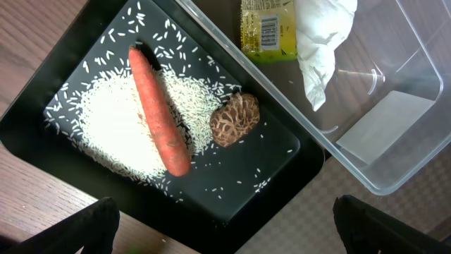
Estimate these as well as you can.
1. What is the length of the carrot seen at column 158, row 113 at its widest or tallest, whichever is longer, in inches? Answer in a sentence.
A ruler laid along the carrot seen at column 158, row 113 would read about 5.2 inches.
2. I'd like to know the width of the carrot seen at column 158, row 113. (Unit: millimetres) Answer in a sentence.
Measured across, the carrot seen at column 158, row 113 comes to 23 millimetres.
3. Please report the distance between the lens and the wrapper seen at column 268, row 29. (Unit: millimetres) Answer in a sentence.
From the viewpoint of this photo, the wrapper seen at column 268, row 29 is 209 millimetres away.
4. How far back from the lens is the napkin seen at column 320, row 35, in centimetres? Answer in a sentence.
From the lens, the napkin seen at column 320, row 35 is about 22.6 centimetres away.
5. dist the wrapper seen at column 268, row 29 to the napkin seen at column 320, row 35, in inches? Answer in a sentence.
distance from the wrapper seen at column 268, row 29 to the napkin seen at column 320, row 35 is roughly 2.3 inches
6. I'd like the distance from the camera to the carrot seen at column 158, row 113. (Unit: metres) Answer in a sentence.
In camera coordinates, the carrot seen at column 158, row 113 has a depth of 0.221 metres.
